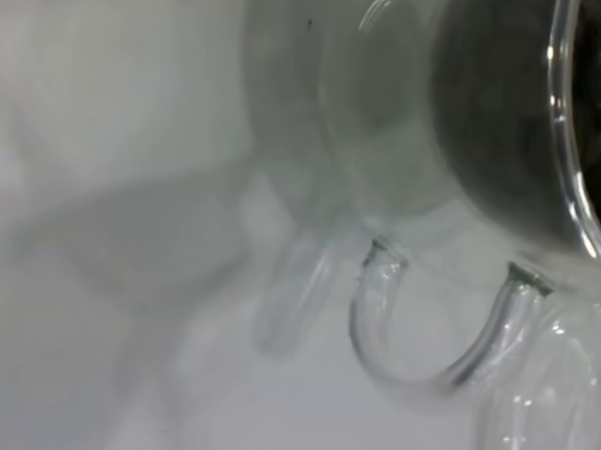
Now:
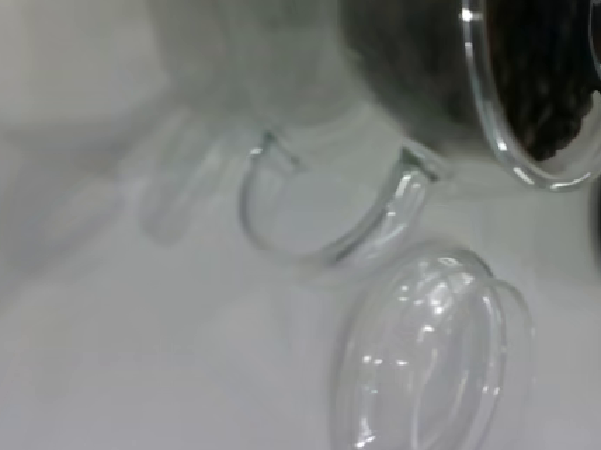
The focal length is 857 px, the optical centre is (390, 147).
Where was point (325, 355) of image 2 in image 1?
[468, 420]
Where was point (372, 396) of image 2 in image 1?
out of view
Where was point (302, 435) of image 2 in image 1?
out of view
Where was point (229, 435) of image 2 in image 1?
out of view
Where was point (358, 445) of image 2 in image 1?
out of view
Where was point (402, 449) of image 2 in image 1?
out of view
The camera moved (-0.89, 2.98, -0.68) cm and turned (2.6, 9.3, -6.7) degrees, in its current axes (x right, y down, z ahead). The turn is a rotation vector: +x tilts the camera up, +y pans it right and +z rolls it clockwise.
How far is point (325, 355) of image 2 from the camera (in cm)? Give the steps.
Same point in image 1: (468, 420)
Lens distortion: small
Corrected for the turn = (468, 420) rotated by (-2.6, -9.3, 6.7) degrees = (294, 463)
Parallax in y = 463 − 355 = 108 px
Pixels from centre = 463 − 147 = 316 px
Depth = (focal length × move down − pixels from centre × move ahead) / parallax = (857 × 2.98 − 316 × (-0.68)) / 108 = (2553.86 − (-214.88)) / 108 = 2768.74 / 108 = 25.6 cm
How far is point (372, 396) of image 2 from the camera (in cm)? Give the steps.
Same point in image 1: out of view, so can't triangulate
Estimated depth ≈ 27.7 cm
